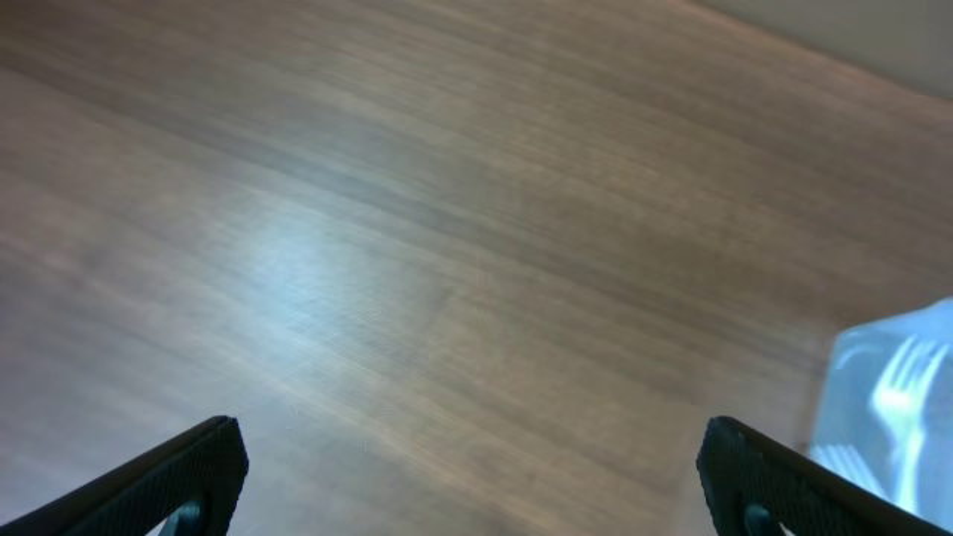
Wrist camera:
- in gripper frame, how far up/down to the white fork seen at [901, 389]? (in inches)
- The TCP, moving up or down in gripper coordinates to center on the white fork seen at [901, 389], needs to go 4.7 in down.
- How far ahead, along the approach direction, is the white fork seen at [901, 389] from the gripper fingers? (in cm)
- The white fork seen at [901, 389] is 15.5 cm ahead.
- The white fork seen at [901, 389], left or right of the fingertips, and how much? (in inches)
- 10.0 in right, roughly.
